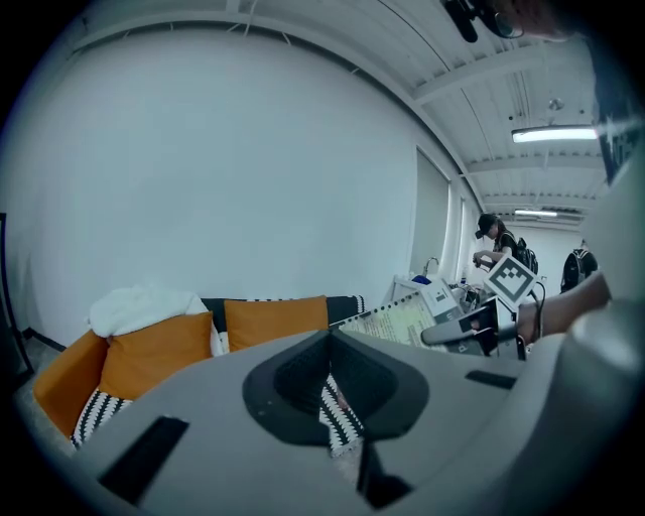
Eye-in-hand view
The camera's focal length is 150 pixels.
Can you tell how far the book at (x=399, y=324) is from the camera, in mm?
244
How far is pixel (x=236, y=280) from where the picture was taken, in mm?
731
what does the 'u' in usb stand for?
universal
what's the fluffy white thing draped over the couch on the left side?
a white throw blanket
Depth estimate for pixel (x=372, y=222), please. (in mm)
1142
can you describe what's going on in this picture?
it's a fisheye view of a bright room with plain white walls and a beamed ceiling. an orange couch with cushions sits against the wall, and a gripper is in the foreground. on the right there's someone's arm near a black and white square marker, with people wearing backpacks further back.
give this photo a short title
gripper's view of a bright lounge
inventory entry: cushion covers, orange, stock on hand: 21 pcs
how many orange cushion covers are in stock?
there are 21 pieces in stock.
